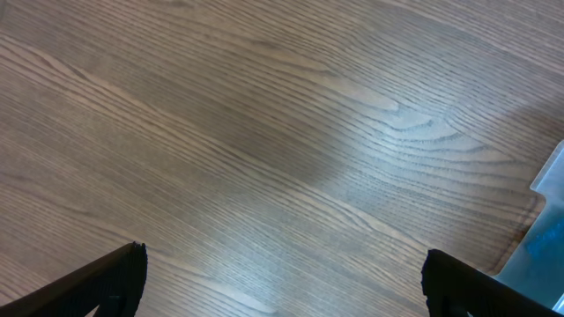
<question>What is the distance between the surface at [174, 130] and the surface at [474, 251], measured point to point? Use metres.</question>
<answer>That's roughly 0.37m.</answer>
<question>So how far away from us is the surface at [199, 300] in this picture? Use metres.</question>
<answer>Close to 0.36m.</answer>
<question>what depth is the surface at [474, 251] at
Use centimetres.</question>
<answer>Around 32cm.</answer>
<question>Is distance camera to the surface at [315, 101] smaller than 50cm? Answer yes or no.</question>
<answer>Yes.</answer>
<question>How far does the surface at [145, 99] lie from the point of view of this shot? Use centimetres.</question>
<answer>Around 34cm.</answer>
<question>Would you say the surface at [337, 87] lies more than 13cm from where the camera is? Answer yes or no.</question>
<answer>Yes.</answer>
